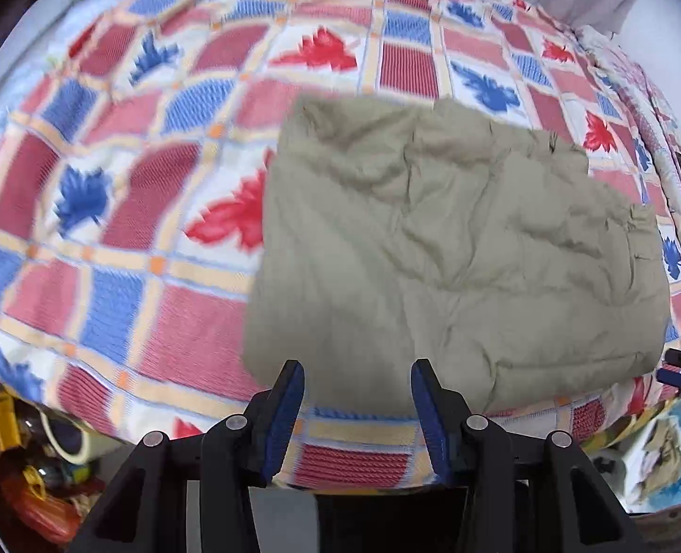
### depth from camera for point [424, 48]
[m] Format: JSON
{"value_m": 0.408}

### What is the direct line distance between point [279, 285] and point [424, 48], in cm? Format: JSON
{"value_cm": 51.7}

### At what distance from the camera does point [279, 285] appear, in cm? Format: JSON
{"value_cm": 22.5}

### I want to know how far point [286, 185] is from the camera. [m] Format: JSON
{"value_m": 0.255}

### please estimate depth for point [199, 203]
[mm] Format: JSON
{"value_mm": 281}

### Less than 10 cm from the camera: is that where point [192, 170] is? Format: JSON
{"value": false}

